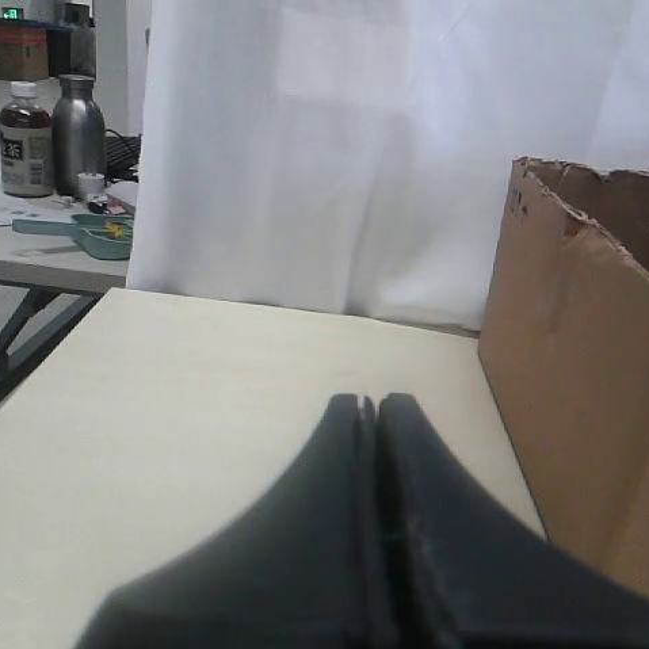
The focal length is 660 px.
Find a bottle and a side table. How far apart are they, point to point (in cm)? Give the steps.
Bottle: at (25, 122), depth ≈ 101.0 cm
Side table: at (18, 249), depth ≈ 85.0 cm
Gap in the image plane ≈ 21.6 cm
Depth gap = 101.0 - 85.0 = 16.0 cm
Total distance = sqrt(gap in the image plane^2 + depth gap^2) = sqrt(21.6^2 + 16.0^2) = 26.9 cm
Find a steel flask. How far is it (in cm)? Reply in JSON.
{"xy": [79, 114], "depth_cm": 112.1}
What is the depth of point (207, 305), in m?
0.708
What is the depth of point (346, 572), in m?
0.062
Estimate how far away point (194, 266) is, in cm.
71.5
